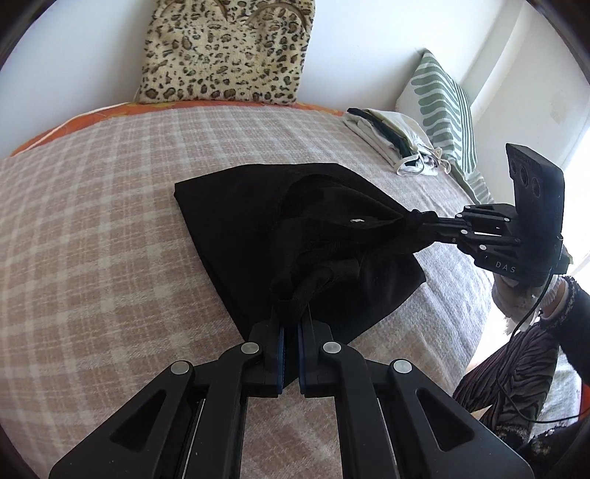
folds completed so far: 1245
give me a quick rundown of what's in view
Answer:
A black piece of fabric is spread out on a bed, with a dark gripper reaching in from the bottom. On the right, someone's hand is near another dark device that is also at the fabric. Cushions and a small pile of folded cloth sit toward the back.
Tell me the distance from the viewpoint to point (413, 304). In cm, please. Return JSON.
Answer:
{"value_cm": 21.7}
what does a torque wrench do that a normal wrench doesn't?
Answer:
It lets you tighten a bolt to a set torque so you don't over- or under-tighten it.
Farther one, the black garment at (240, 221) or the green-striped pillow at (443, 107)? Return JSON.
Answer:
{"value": "green-striped pillow"}
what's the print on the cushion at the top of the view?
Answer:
Leopard-like spots
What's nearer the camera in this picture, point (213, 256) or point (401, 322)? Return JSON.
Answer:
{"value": "point (213, 256)"}
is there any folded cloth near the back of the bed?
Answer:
Yes, a small pile
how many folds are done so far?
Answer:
1245 folds
